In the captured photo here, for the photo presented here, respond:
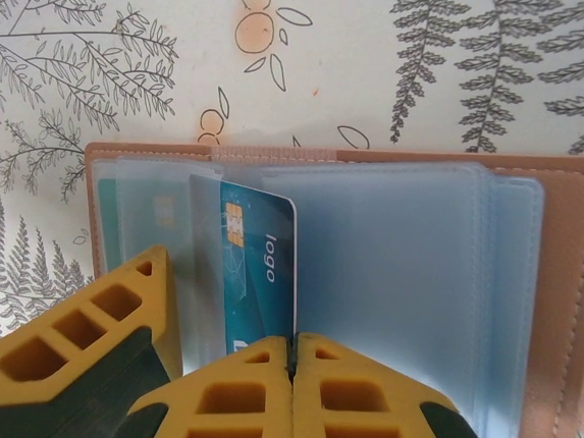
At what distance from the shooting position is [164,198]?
0.431 feet

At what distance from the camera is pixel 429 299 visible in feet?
0.319

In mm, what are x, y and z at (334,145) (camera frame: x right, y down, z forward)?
(11, -20, 107)

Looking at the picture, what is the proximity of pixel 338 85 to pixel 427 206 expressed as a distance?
38 mm

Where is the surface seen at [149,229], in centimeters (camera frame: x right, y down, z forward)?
(-5.0, 0.4, 13.9)

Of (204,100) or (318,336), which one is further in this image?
(204,100)

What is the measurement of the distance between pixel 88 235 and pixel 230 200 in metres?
0.090

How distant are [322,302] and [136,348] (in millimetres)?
48

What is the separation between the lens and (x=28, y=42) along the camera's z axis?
0.159 m

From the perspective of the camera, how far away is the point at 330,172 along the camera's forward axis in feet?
0.337

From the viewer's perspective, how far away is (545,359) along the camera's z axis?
94mm

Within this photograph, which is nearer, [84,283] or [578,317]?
[578,317]

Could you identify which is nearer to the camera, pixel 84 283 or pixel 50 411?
pixel 50 411

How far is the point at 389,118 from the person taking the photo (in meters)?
0.099

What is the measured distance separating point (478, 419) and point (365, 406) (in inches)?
1.82

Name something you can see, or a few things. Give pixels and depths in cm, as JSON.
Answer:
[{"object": "card holder", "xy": [575, 274], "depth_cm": 8.7}, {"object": "dark teal credit card", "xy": [260, 263], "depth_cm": 10.6}]

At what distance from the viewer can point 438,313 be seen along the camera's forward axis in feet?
0.319

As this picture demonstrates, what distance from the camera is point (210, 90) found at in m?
0.122
